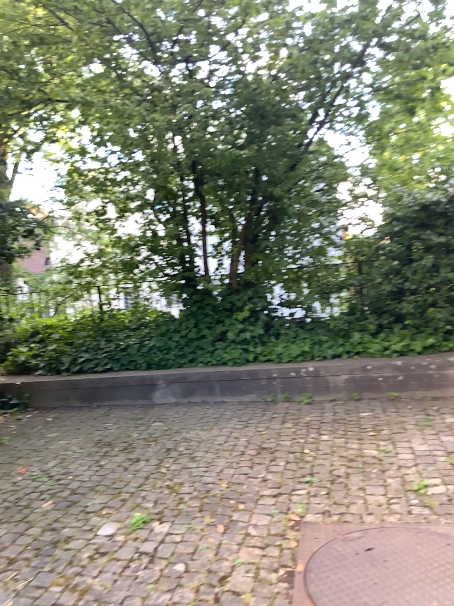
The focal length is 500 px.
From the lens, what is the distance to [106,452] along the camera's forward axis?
3.79 metres

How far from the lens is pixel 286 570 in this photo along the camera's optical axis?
2.18m

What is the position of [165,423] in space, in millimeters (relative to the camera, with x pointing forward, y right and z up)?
(4363, -528, -1112)

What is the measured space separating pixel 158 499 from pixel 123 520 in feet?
0.94

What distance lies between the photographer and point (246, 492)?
2982mm

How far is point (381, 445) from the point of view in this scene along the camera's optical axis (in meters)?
3.51

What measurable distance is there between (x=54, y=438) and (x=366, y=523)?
2.72 metres

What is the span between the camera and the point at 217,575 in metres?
2.18

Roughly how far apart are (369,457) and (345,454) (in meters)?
0.16

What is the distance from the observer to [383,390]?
14.9 feet

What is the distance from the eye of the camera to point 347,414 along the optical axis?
425cm

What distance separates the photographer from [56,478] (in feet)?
11.0

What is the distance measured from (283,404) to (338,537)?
2280 millimetres

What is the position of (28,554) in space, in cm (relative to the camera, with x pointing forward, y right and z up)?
(242, -96, -125)

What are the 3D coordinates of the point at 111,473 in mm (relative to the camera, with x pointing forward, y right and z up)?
(3377, -777, -1196)

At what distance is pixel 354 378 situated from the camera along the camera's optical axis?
473 cm
